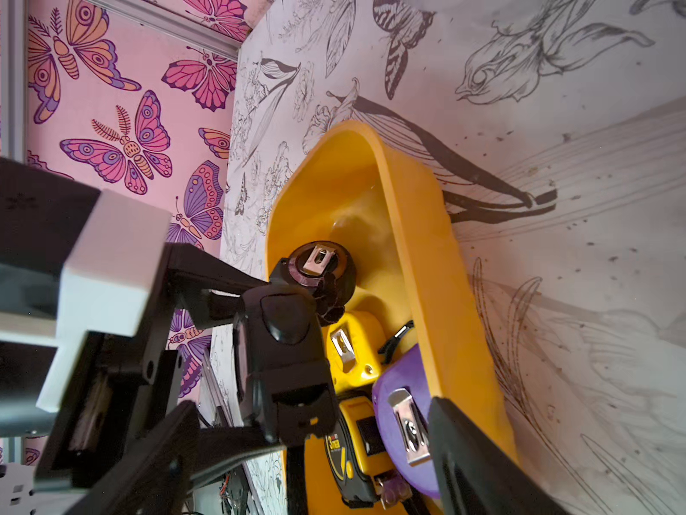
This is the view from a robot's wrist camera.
Q1. What is the depth value of the spot at 525,288, in m?
A1. 0.157

Q2. Where in the image can you see the storage box?
A2. 421,268

Q3. Point to the purple tape measure.
A3. 390,379

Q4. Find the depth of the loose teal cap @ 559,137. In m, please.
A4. No loose teal cap visible.

Q5. how far away is the black tape measure @ 288,321 from the camera in this shot
In m, please.
A5. 0.124

Q6. Where in the image do you see a yellow tape measure, and how far from the camera (in m)?
A6. 353,343, 0.221 m

Q7. Pick the farther one: the spot at 491,434 or the spot at 497,244.
A7. spot at 497,244

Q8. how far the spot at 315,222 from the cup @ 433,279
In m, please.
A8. Cup not visible.

